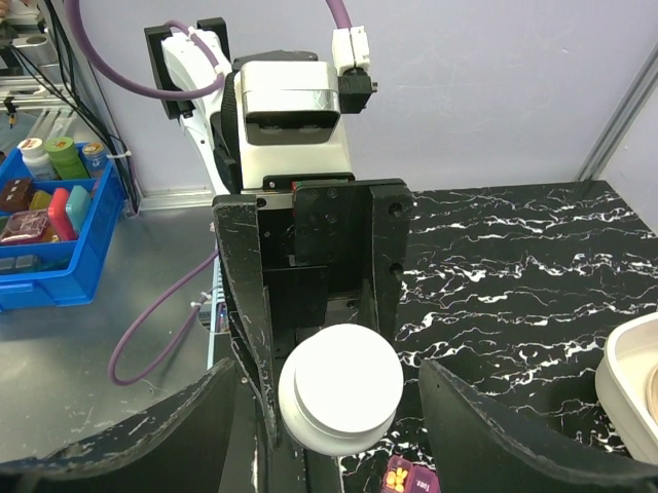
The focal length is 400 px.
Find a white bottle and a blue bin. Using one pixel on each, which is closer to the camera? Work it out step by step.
White bottle: pixel (35, 158), depth ≈ 64.0 cm
Blue bin: pixel (69, 287), depth ≈ 56.3 cm
Depths: 56.3 < 64.0
Closer to the camera: blue bin
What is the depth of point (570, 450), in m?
0.071
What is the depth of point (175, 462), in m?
0.082
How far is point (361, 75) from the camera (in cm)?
19.1
